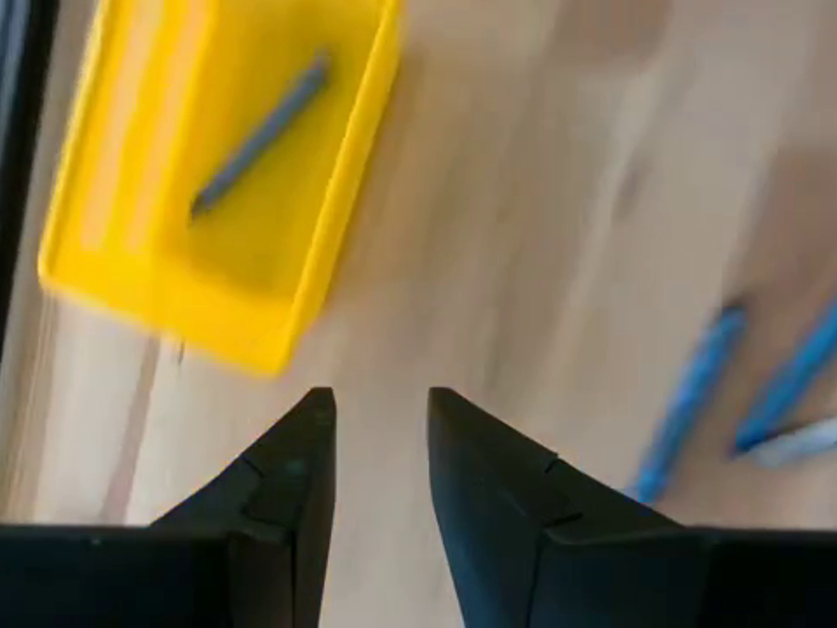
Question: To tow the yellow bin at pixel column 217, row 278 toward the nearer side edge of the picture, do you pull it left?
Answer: yes

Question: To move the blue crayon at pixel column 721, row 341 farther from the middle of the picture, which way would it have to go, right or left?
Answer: right

